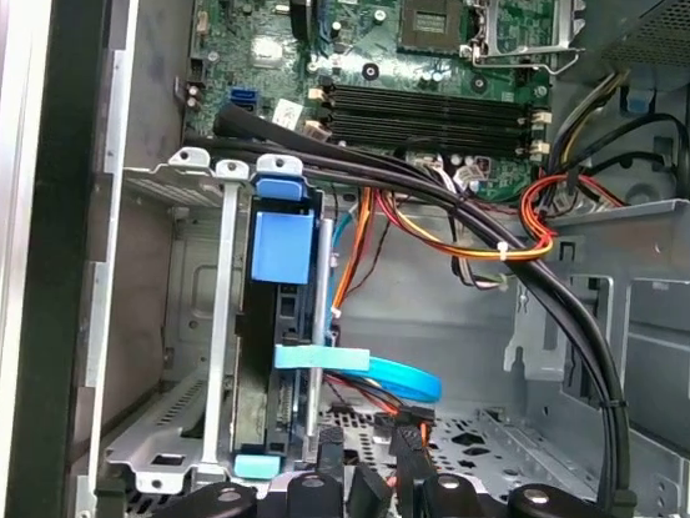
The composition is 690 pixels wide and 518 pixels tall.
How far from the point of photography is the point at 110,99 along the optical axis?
0.578 feet

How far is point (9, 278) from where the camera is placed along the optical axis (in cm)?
33.6

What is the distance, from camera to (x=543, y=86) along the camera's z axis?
33.9 centimetres

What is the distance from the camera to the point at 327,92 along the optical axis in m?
0.318

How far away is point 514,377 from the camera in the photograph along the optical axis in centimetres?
35.7

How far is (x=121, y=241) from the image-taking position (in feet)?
0.805

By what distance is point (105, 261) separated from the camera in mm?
176

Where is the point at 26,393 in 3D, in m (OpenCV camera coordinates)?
(-0.109, 0.046, 0.167)

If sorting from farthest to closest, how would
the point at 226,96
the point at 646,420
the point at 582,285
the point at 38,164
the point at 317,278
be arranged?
the point at 226,96, the point at 582,285, the point at 646,420, the point at 317,278, the point at 38,164

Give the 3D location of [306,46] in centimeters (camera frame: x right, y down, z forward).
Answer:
(-2.6, -14.4, 33.1)

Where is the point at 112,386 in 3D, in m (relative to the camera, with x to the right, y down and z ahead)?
(-0.109, 0.060, 0.231)

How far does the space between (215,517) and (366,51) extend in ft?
1.007

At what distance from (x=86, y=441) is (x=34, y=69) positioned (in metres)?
0.283

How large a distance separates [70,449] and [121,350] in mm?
80

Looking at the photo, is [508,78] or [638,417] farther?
[508,78]

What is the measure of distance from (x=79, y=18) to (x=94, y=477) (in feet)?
0.534

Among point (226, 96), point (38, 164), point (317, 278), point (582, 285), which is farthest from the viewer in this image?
point (226, 96)

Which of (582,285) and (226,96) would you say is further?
(226,96)

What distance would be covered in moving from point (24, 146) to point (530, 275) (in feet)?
1.118

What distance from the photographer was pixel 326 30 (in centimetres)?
32.4

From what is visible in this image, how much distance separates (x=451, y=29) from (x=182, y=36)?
17.9cm

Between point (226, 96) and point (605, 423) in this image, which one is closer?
point (605, 423)

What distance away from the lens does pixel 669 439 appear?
0.210 meters
